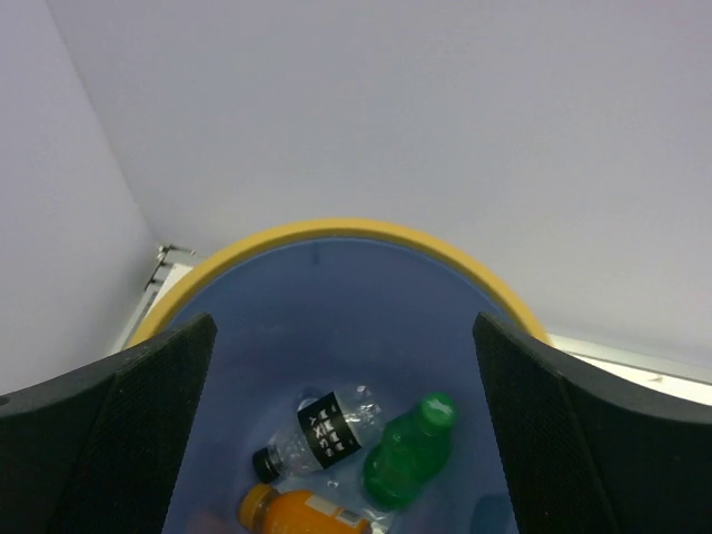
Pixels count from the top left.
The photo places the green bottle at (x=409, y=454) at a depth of 14.1 inches.
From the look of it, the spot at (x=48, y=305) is 17.4 inches from the camera.
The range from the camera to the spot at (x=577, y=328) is 22.5 inches.
